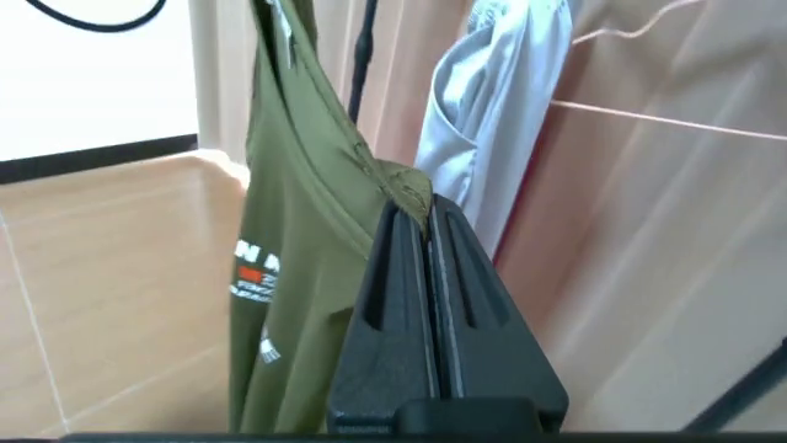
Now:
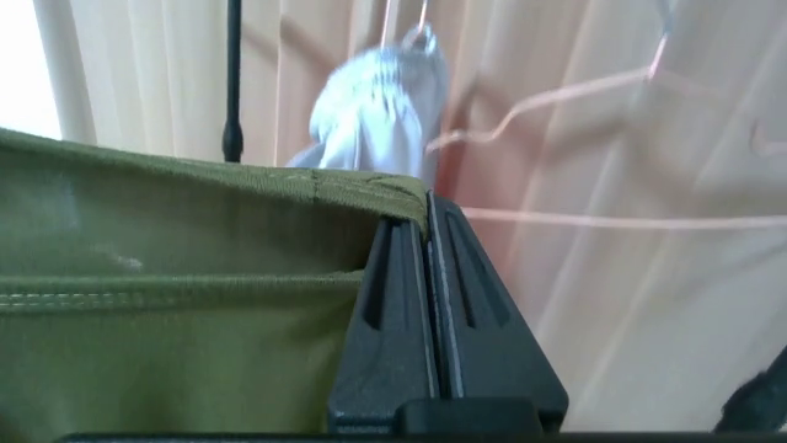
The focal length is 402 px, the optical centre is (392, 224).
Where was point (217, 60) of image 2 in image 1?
out of view
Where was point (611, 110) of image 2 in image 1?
[766, 22]
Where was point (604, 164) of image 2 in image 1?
[741, 79]
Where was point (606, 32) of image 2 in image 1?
out of view
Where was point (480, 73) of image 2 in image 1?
out of view
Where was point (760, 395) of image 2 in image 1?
out of view
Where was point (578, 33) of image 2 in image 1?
out of view
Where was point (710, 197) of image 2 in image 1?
out of view
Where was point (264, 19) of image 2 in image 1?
out of view
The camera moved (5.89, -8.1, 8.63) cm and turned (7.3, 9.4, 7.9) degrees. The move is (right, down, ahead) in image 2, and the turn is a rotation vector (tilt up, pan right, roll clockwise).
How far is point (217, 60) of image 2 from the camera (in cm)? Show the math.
Match in image 1: out of view, so can't triangulate
Depth by eye: about 61.8 cm
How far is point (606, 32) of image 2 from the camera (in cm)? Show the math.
Match in image 1: out of view, so can't triangulate
Depth by eye: about 37.8 cm
